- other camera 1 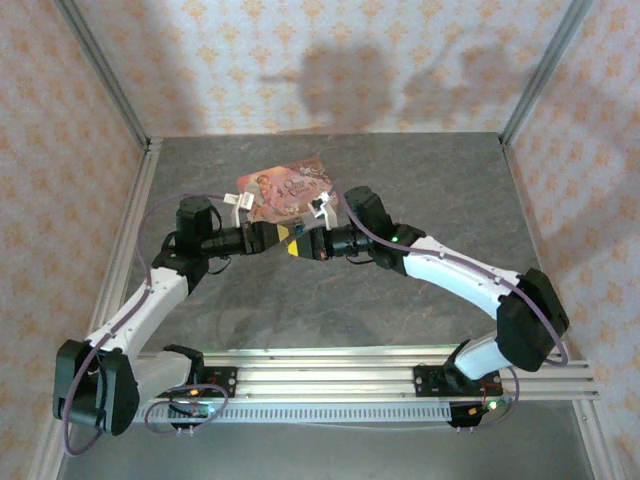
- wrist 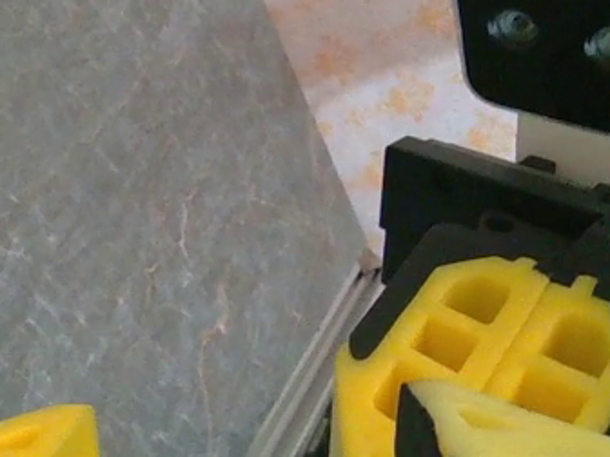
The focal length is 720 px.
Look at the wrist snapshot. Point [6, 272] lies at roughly 13.5 inches from the camera.
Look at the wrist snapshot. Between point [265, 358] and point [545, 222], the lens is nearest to point [545, 222].
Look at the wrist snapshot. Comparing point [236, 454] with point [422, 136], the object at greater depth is point [422, 136].
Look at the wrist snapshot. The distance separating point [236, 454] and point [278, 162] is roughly 11.0 inches.
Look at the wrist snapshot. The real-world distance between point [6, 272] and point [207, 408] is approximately 6.8 inches.
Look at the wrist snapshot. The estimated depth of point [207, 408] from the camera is 18.2 inches.
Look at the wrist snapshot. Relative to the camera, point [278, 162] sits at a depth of 26.1 inches.
